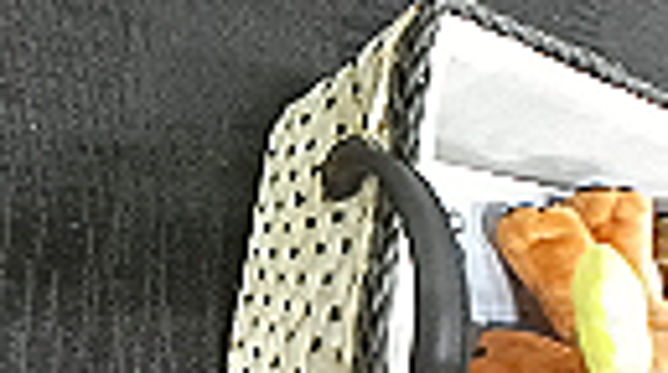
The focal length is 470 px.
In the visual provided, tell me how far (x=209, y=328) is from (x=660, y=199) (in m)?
0.34

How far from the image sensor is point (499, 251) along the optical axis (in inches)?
11.25

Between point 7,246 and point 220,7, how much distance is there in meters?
0.21

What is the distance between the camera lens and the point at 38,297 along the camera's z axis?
25.7cm

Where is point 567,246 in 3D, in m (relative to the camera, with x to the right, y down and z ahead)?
(0.129, 0.033, 0.261)

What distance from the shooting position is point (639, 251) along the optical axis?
0.941 ft

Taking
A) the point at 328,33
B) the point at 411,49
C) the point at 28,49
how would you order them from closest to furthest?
the point at 411,49 → the point at 28,49 → the point at 328,33

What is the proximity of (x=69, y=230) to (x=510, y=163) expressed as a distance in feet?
0.95

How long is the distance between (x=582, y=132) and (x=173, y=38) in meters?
0.27

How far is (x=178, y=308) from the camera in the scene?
29.2 centimetres

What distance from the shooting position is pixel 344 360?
0.18 m

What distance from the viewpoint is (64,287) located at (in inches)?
10.38

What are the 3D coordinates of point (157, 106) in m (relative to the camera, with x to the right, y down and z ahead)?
(-0.118, -0.054, 0.308)

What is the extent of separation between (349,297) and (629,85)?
0.18m

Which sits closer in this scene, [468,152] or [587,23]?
[468,152]

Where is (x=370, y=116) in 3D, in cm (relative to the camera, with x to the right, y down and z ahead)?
(1.5, -3.0, 20.4)

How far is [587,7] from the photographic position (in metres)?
0.56

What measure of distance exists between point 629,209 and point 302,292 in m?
0.21

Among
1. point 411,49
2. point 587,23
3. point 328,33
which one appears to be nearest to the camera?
point 411,49

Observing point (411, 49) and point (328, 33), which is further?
point (328, 33)

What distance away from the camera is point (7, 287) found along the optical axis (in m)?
0.25

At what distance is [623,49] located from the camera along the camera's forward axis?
22.66 inches

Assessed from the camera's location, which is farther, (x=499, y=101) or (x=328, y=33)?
(x=328, y=33)
